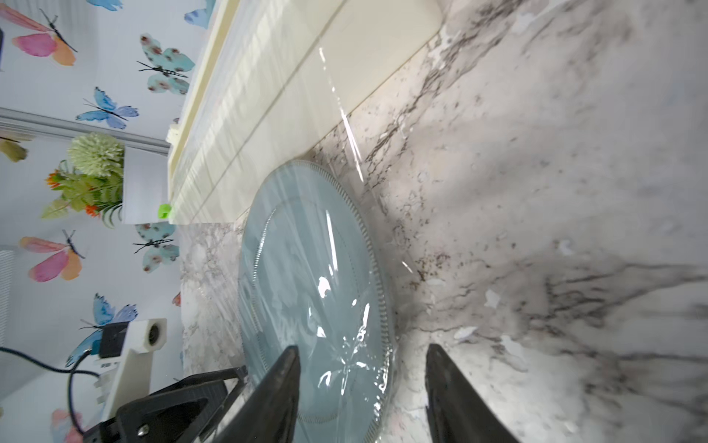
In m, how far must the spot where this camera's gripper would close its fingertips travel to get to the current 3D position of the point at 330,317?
0.09

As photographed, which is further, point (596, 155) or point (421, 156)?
point (421, 156)

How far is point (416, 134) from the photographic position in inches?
5.68

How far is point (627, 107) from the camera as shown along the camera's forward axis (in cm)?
8.5

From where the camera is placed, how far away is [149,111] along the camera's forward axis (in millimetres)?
646

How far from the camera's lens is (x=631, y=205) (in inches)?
3.30

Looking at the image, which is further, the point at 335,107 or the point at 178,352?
the point at 178,352

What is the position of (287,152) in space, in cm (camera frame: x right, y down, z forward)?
(-6.1, -5.6, 22.0)

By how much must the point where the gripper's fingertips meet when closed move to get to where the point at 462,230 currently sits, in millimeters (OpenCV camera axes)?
(53, -46, 29)

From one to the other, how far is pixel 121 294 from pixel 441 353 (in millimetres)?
824

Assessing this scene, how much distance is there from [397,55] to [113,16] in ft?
1.97

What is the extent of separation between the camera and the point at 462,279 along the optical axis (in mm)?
124

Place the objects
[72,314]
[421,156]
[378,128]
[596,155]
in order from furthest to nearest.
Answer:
[72,314], [378,128], [421,156], [596,155]

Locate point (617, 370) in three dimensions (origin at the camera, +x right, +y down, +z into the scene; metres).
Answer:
(0.090, 0.048, 0.085)

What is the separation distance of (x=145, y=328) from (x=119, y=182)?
28.6 cm

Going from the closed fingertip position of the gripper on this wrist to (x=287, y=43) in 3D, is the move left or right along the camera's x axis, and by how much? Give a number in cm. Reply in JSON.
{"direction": "left", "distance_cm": 3.6}

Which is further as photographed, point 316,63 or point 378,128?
point 378,128

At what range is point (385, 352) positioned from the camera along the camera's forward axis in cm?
13.9

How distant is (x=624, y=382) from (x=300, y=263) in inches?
7.23

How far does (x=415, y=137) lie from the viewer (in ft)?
0.47

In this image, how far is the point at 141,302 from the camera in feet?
2.09

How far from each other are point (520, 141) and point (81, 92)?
33.81 inches

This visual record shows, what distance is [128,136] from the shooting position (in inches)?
27.22

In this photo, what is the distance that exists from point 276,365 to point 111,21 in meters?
0.67

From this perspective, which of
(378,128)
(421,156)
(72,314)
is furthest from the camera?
(72,314)

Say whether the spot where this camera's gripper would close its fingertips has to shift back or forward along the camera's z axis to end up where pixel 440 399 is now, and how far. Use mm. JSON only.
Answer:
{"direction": "back", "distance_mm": 17}

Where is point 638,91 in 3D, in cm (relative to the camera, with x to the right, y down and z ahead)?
(9.5, -4.0, 8.3)
